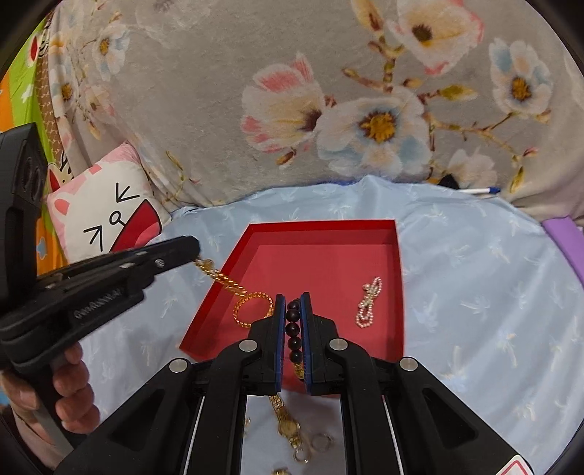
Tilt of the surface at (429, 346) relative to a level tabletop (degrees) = 0°
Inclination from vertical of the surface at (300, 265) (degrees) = 87°
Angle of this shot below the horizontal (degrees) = 37°
